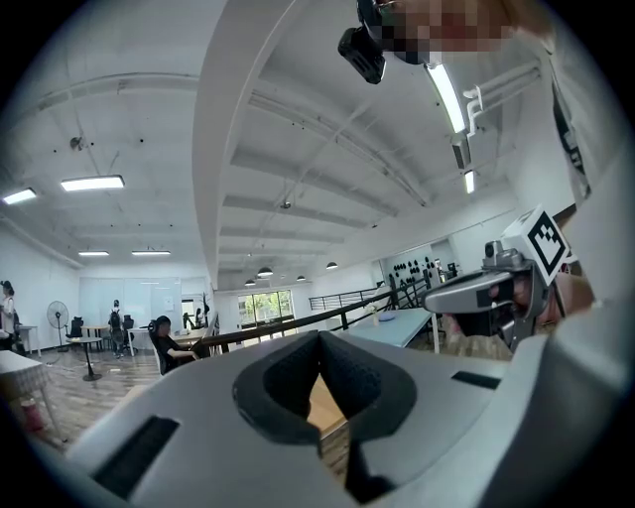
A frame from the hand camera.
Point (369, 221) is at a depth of 6.29 m.
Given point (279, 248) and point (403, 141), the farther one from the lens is point (279, 248).
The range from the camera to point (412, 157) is 2.63 m.
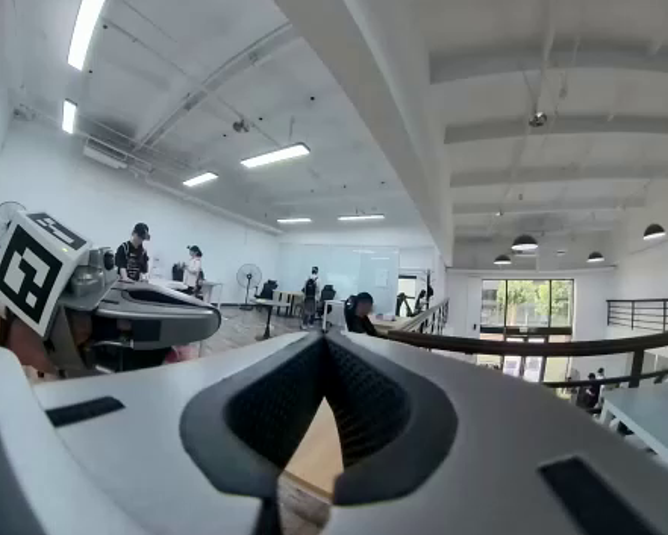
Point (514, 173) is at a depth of 3.68 m.
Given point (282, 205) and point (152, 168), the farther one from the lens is point (282, 205).
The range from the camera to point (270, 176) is 5.68 m.
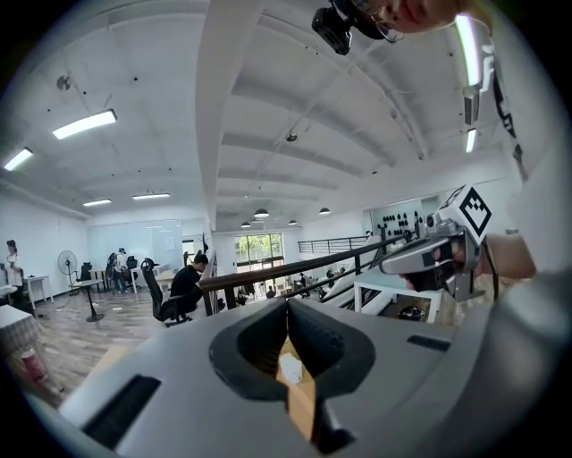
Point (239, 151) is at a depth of 3.40 m.
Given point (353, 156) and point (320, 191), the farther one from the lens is point (320, 191).
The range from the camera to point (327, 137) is 3.15 m.
